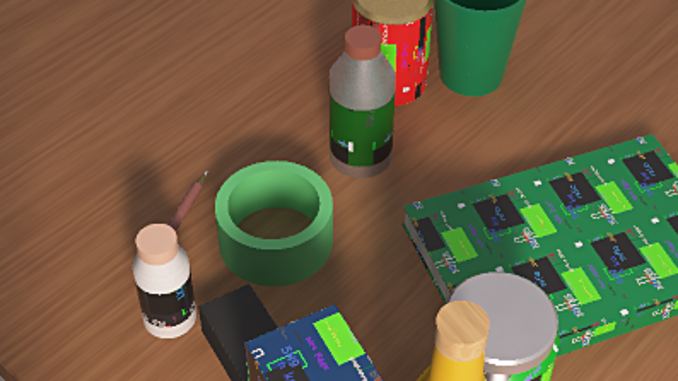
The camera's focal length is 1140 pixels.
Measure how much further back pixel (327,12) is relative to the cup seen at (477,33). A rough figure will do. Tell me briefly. 156 mm farther.
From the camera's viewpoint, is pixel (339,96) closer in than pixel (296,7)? Yes.
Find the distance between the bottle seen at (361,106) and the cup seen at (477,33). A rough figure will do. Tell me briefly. Close to 144 mm.
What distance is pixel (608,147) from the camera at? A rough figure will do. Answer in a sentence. I'd estimate 1023 mm.
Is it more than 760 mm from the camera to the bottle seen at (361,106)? Yes.
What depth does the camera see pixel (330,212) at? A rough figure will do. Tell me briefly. Looks like 940 mm.
